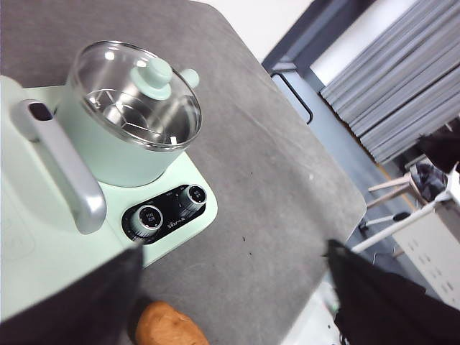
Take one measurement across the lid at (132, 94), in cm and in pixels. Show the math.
Real size ≈ 15.8 cm
Opposite edges: (71, 69), (200, 122)
Size in pixels = sqrt((200 - 71)^2 + (122 - 69)^2) = 139 px
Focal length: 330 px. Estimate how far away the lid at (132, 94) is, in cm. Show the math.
Depth = focal length * real size / size in pixels = 330 * 15.8 / 139 = 37.5 cm
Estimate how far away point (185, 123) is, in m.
0.42
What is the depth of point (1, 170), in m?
0.30
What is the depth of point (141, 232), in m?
0.38
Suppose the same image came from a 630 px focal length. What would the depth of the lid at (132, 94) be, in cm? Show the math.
Depth = focal length * real size / size in pixels = 630 * 15.8 / 139 = 71.6 cm
